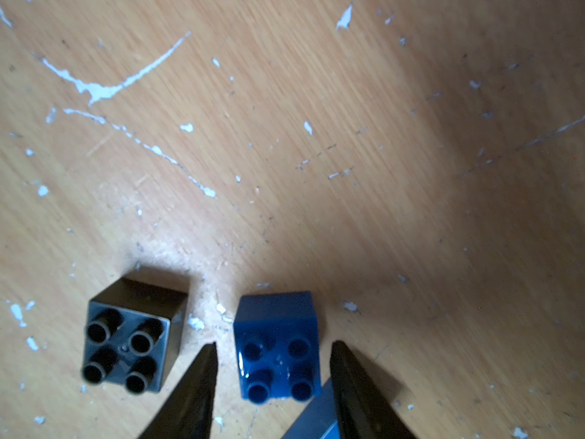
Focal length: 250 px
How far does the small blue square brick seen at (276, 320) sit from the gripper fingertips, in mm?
About 15 mm from the small blue square brick seen at (276, 320).

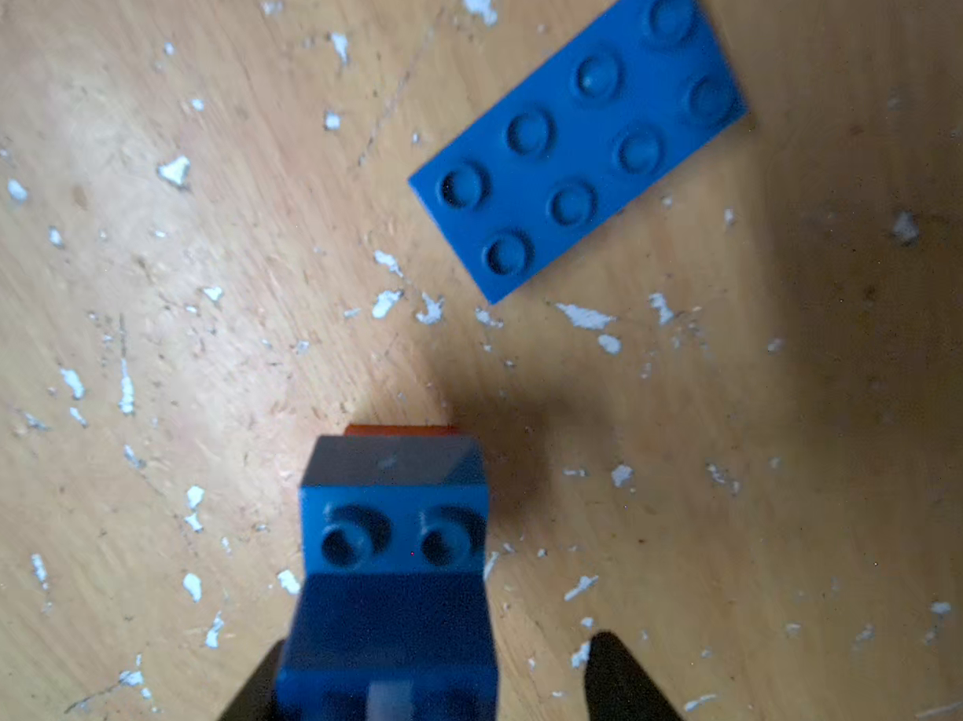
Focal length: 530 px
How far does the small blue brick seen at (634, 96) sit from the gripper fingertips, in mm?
About 108 mm from the small blue brick seen at (634, 96).

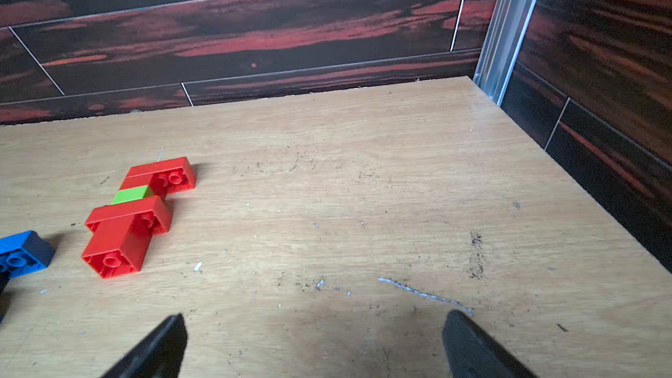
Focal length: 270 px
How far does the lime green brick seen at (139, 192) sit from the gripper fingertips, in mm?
About 242 mm from the lime green brick seen at (139, 192).

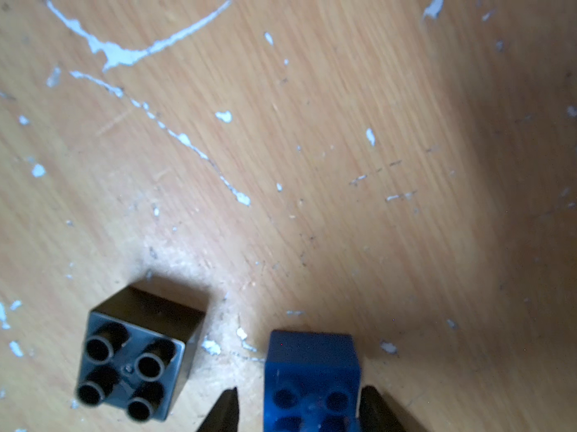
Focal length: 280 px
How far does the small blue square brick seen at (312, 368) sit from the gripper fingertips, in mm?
About 18 mm from the small blue square brick seen at (312, 368).

